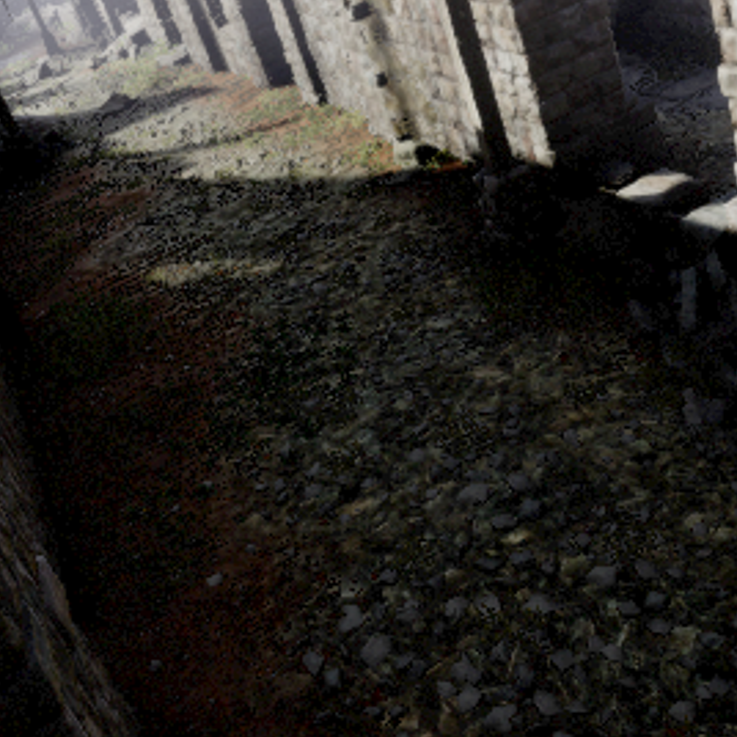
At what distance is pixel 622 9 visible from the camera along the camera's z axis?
52.6ft

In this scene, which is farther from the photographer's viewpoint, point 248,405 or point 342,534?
point 248,405

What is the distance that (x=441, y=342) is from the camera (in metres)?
10.4

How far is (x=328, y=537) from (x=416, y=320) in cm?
344

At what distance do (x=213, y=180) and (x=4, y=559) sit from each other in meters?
13.6

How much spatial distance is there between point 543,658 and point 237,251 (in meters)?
9.11

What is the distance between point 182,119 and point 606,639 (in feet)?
65.1

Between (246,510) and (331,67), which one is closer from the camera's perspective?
(246,510)

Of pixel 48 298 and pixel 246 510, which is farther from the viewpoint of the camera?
pixel 48 298

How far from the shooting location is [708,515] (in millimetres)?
7330

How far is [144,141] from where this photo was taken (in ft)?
73.4

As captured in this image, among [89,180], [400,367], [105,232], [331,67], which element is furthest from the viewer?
[89,180]

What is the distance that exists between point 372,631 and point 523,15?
717cm

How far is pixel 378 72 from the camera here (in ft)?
50.5

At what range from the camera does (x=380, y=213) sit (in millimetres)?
13964

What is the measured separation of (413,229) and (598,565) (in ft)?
22.7

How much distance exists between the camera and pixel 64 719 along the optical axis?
5016mm

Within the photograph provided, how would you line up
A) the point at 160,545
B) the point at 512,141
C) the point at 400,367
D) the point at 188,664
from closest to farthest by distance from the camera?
the point at 188,664
the point at 160,545
the point at 400,367
the point at 512,141

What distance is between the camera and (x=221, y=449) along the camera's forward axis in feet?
32.1

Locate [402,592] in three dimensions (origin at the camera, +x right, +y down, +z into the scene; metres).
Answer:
(0.26, 1.70, 7.58)

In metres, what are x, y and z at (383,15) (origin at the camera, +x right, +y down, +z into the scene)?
(0.27, -6.16, 14.53)

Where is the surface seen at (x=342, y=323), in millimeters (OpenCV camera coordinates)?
(-342, -624, 11313)

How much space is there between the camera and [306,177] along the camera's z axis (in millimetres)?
16320
